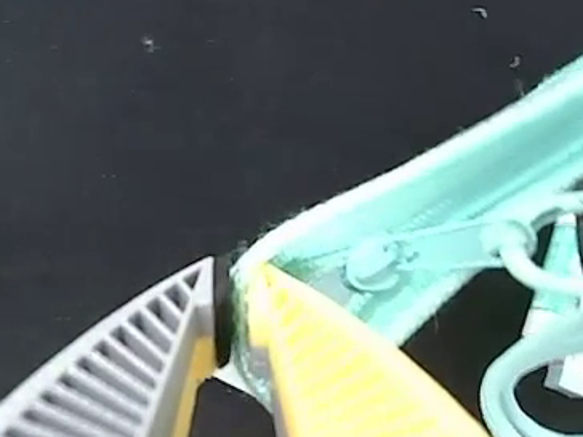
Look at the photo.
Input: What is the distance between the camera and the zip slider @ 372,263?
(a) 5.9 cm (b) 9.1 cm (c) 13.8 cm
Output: c
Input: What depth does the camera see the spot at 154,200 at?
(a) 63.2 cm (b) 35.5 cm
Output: b
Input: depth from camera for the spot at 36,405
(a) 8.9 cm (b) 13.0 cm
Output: a
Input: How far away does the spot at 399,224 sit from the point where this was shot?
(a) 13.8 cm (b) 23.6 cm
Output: a
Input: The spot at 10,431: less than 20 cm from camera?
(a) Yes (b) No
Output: a
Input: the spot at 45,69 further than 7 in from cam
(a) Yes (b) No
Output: a
